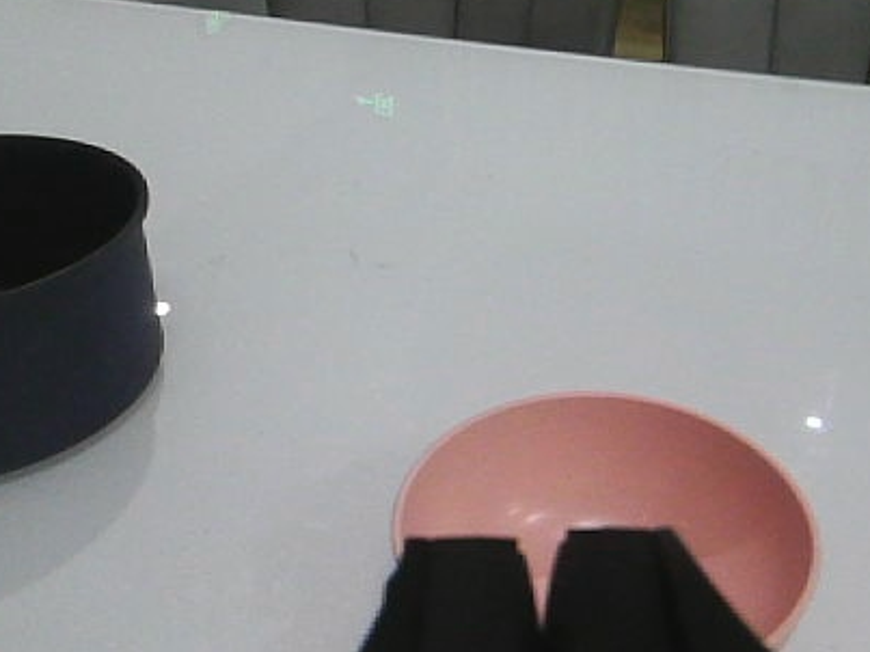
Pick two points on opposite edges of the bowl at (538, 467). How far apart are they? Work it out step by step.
Real size ~ 13.3 cm
Opposite edges: (410, 471), (817, 540)
Size in pixels = sqrt((817 - 410)**2 + (540 - 471)**2) = 413 px
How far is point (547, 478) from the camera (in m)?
0.40
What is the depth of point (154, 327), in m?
0.48
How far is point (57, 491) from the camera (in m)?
0.43
